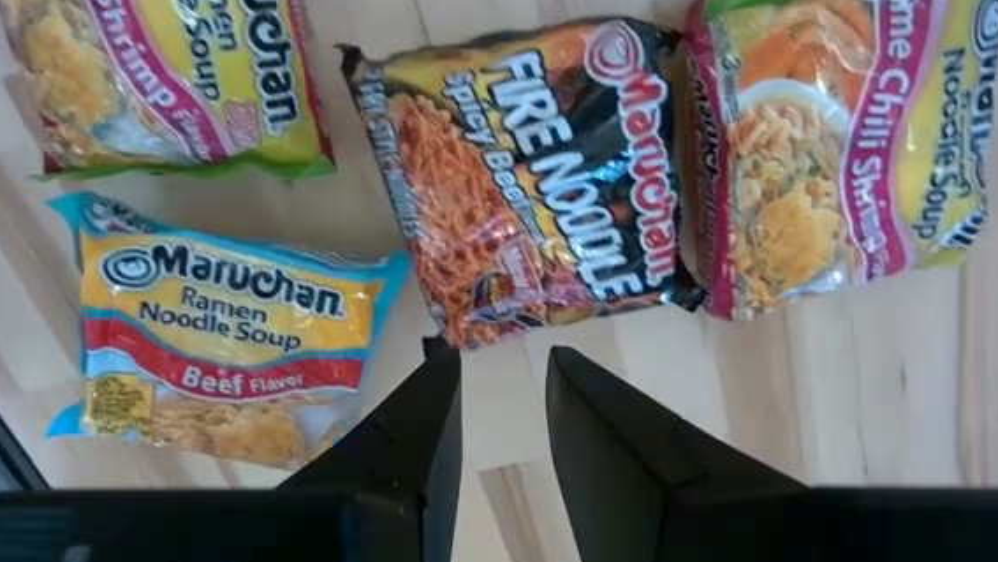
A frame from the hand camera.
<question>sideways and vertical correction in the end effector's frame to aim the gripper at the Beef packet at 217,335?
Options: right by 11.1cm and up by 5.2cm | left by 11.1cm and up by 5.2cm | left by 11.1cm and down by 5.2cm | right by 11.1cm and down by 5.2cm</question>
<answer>left by 11.1cm and down by 5.2cm</answer>
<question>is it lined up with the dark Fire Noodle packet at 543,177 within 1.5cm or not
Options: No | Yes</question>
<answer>No</answer>
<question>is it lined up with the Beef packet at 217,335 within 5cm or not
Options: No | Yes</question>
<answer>No</answer>
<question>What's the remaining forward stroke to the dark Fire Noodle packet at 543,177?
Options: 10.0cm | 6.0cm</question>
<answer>10.0cm</answer>
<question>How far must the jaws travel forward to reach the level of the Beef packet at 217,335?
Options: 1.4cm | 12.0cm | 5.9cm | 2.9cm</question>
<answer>12.0cm</answer>
